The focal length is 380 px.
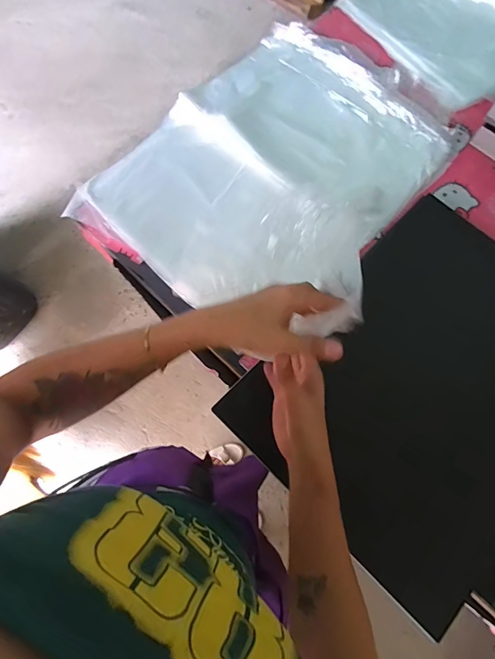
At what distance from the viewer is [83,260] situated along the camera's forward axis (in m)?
1.598

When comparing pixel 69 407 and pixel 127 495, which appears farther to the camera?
pixel 69 407

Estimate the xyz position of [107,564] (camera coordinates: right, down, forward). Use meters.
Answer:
(-0.079, 0.132, 0.215)

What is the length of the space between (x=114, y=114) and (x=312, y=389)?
230.0 centimetres

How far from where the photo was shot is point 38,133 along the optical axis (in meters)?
1.812

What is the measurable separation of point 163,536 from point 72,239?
159.7cm

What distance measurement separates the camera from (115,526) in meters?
0.240

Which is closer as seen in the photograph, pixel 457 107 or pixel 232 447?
pixel 457 107

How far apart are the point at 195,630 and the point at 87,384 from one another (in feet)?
0.754

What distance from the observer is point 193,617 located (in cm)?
22.3

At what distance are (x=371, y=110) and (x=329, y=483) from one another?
2.308ft

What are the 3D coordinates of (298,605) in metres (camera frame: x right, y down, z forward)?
(0.050, 0.276, 0.382)

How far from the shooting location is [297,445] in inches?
16.35

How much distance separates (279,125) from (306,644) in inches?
30.47

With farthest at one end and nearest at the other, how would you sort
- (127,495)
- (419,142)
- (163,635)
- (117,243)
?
1. (419,142)
2. (117,243)
3. (127,495)
4. (163,635)

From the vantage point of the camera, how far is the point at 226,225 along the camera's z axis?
0.603 m

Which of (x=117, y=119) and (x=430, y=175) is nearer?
(x=430, y=175)

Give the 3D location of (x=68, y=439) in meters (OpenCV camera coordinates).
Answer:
(-0.677, 0.416, 1.451)

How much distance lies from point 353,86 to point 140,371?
727 millimetres

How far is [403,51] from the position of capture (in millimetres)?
820

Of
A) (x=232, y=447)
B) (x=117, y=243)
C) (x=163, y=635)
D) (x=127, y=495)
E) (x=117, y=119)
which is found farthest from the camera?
(x=117, y=119)

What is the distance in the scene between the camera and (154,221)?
65.3 centimetres

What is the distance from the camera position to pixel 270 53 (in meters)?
0.805
